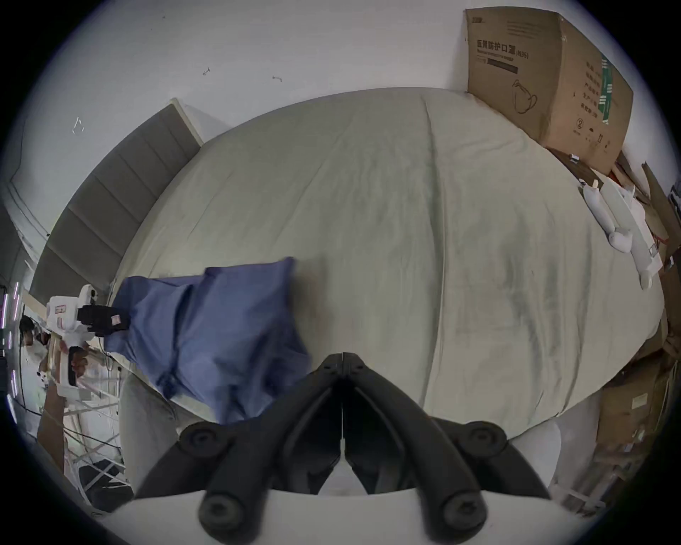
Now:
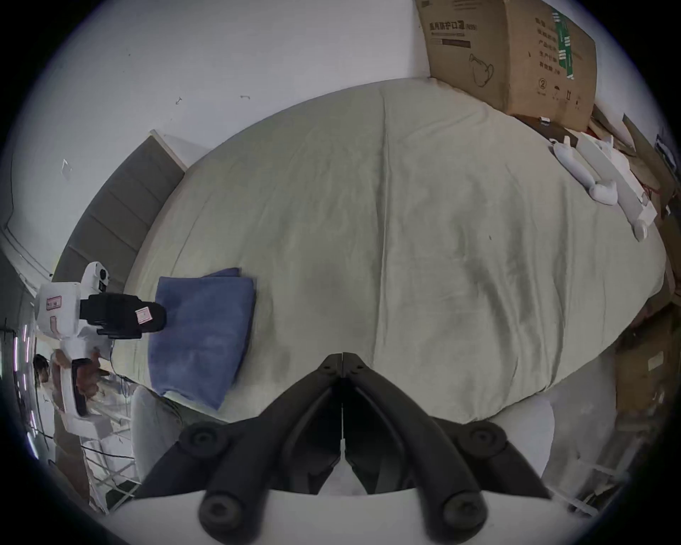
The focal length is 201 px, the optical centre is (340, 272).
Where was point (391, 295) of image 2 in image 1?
[446, 319]
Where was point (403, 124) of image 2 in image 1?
[449, 138]
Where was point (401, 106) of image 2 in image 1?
[445, 118]
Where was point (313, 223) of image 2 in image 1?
[361, 225]
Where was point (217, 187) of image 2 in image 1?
[240, 166]
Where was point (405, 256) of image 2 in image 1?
[460, 280]
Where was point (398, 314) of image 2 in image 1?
[452, 339]
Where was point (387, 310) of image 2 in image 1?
[442, 334]
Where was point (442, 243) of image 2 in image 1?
[493, 271]
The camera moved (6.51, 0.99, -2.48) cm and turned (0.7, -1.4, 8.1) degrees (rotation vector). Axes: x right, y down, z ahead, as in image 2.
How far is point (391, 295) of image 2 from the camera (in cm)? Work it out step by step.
Same point in image 1: (446, 319)
Lens distortion: too large to triangulate
Estimated depth ≈ 20.4 cm
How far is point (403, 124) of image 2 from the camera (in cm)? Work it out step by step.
Same point in image 1: (449, 138)
Lens distortion: too large to triangulate
Estimated depth ≈ 36.4 cm
